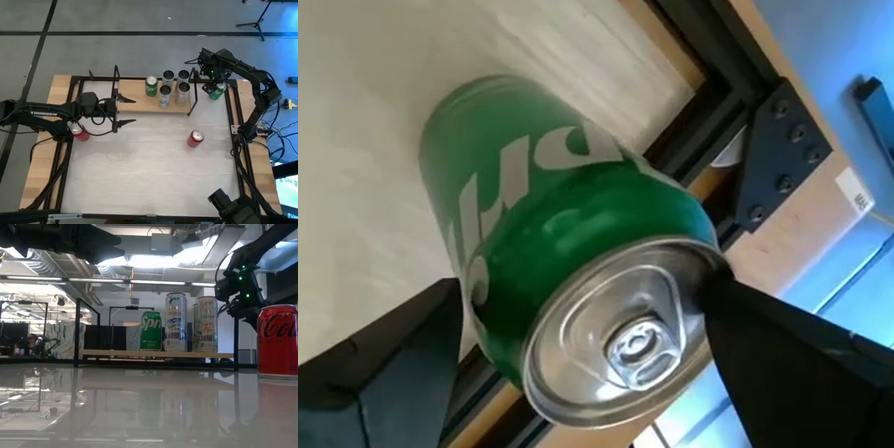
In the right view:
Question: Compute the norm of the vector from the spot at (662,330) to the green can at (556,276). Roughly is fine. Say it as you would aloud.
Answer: one inch

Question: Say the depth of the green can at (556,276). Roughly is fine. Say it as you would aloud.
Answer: four inches

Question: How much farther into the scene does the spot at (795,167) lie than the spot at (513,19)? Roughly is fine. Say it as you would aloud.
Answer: three inches

